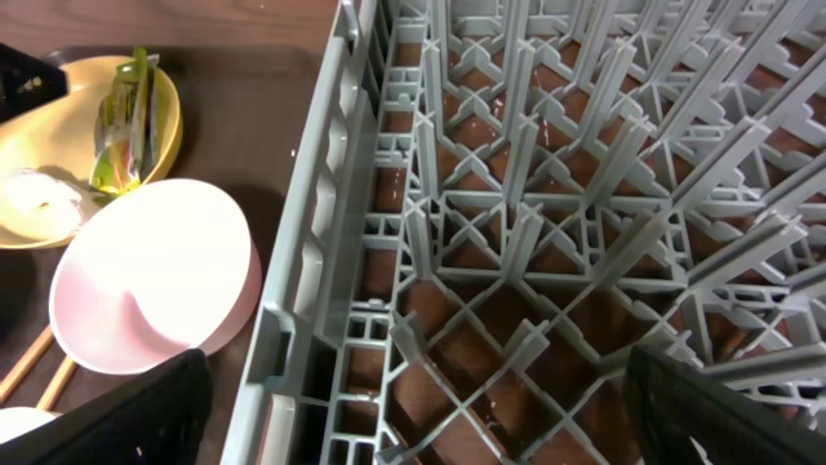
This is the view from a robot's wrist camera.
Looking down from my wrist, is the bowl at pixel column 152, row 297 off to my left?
yes

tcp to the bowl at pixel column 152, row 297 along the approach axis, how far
0.162 m from the fingertips.

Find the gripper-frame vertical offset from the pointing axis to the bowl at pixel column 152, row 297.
Shift 0.086 m down.

